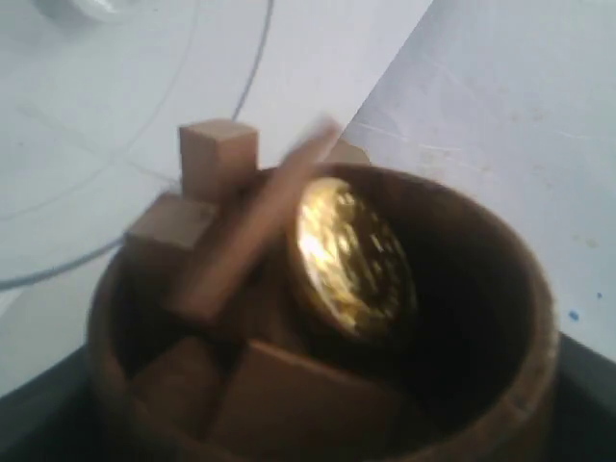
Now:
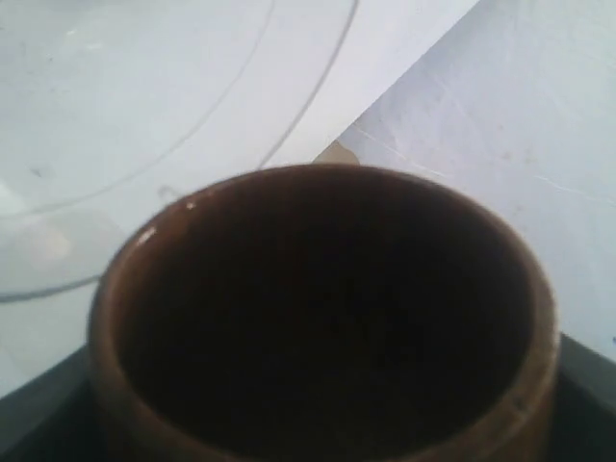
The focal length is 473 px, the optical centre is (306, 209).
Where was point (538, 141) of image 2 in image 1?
[543, 96]
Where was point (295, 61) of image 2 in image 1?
[277, 65]
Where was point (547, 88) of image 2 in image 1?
[540, 42]
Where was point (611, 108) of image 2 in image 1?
[610, 47]
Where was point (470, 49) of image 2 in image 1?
[454, 22]
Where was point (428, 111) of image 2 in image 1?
[425, 91]
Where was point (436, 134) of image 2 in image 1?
[438, 111]
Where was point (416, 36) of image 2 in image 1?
[395, 19]
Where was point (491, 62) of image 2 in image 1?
[478, 29]
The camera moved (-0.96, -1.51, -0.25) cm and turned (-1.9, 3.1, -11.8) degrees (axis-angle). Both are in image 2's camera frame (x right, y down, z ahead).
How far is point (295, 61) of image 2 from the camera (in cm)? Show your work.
In image 1: (277, 65)
Lens distortion: small
Corrected for the turn = (277, 65) rotated by (1.9, -3.1, 11.8) degrees = (283, 42)
Disparity in y = 42 − 61 = -19 px
Pixels from centre = 42 − 209 = -167 px
Depth = (focal length × move down − pixels from centre × move ahead) ÷ disparity = (473 × (-1.51) − (-167) × (-0.25)) ÷ (-19) = (-714.23 − 41.75) ÷ (-19) = -755.98 ÷ (-19) = 39.8 cm
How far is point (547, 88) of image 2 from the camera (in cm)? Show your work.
In image 1: (540, 42)
Lens distortion: small
Corrected for the turn = (540, 42) rotated by (1.9, -3.1, 11.8) degrees = (541, 77)
Disparity in y = 77 − 88 = -11 px
Pixels from centre = 77 − 209 = -132 px
Depth = (focal length × move down − pixels from centre × move ahead) ÷ disparity = (473 × (-1.51) − (-132) × (-0.25)) ÷ (-11) = (-714.23 − 33) ÷ (-11) = -747.23 ÷ (-11) = 67.9 cm
